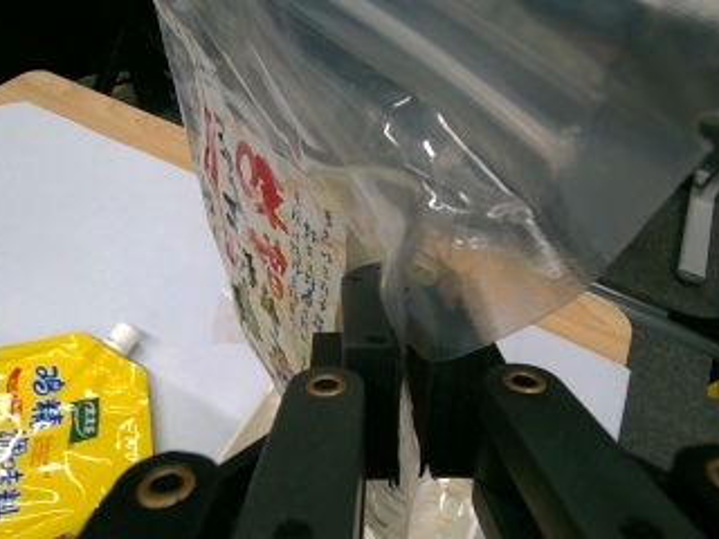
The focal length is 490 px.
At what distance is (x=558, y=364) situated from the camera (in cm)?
40.7

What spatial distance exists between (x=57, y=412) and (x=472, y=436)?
0.359 meters

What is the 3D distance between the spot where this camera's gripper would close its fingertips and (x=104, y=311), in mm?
369

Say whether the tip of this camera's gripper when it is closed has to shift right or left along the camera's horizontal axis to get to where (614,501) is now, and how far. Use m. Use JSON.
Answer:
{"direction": "right", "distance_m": 0.019}

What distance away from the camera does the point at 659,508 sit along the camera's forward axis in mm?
49

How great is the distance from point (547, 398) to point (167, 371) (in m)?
0.360

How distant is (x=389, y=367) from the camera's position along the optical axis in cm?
7.7

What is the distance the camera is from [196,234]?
1.533 feet

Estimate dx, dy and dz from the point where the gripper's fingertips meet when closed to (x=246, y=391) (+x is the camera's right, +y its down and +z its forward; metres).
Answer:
(-0.094, 0.087, 0.260)

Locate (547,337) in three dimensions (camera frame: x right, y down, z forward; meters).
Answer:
(0.162, 0.059, 0.425)

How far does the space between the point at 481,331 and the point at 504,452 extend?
0.064 ft

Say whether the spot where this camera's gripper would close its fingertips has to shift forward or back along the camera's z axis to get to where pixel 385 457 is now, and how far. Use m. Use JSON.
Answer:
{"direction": "back", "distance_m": 0.035}

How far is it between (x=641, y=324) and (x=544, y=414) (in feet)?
4.691

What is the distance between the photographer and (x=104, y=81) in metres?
1.404

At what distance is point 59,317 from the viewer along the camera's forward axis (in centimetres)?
39.9

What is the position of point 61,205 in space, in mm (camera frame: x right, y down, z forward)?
(-295, -63, 477)

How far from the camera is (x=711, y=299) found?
135.4 centimetres

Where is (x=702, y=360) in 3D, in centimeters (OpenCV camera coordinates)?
(87.0, 23.1, 124.4)

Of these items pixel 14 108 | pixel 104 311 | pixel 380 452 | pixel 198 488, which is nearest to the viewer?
pixel 198 488

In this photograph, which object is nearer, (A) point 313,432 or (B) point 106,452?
(A) point 313,432

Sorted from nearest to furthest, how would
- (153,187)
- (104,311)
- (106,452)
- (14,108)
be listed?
1. (106,452)
2. (104,311)
3. (153,187)
4. (14,108)

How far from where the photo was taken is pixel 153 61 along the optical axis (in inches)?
57.75

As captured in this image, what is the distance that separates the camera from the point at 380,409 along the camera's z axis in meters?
0.077

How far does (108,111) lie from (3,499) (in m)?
0.458

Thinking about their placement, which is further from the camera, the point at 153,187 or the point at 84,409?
the point at 153,187

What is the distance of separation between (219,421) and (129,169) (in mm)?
306
